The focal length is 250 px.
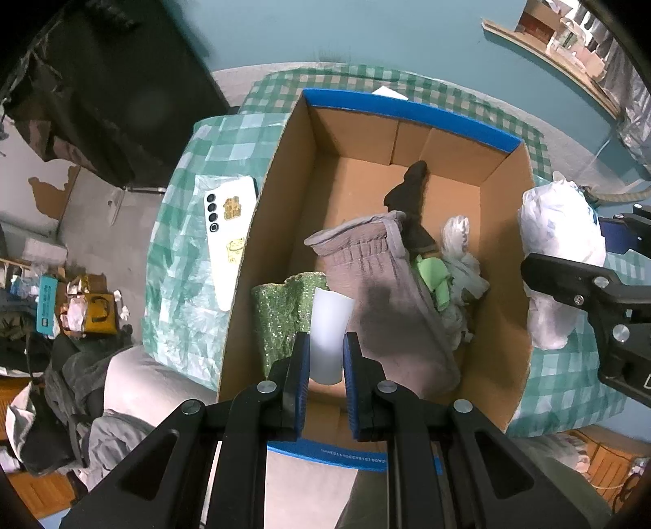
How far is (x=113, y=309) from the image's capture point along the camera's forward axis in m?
1.045

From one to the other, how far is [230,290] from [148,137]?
2.546 ft

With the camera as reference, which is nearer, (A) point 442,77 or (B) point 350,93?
(B) point 350,93

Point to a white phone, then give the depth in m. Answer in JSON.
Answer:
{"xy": [228, 240], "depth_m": 0.287}

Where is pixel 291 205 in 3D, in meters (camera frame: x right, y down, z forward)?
(-0.033, -0.068, 0.242)

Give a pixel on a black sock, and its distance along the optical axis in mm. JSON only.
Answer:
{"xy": [411, 191], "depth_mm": 244}

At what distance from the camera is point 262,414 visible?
0.064 m

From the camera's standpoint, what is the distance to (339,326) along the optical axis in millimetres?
123

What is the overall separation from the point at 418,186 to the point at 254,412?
25.8cm

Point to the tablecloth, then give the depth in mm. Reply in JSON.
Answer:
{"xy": [183, 260], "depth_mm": 291}

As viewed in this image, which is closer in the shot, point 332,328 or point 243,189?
point 332,328

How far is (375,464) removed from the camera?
14.1 cm

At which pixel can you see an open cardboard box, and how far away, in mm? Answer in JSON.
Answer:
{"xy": [281, 171], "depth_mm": 201}

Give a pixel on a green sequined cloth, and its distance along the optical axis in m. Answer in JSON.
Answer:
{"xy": [281, 313], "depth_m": 0.205}

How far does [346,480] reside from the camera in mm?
462

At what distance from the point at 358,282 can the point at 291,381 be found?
124 mm

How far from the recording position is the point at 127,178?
0.771 metres

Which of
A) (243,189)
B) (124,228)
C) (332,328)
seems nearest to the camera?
(332,328)

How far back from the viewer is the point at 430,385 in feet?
0.716

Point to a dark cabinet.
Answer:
(121,81)

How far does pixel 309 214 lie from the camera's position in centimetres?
28.3

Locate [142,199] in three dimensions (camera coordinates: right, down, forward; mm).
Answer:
(-1107, -455, 1178)

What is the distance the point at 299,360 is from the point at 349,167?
0.853ft
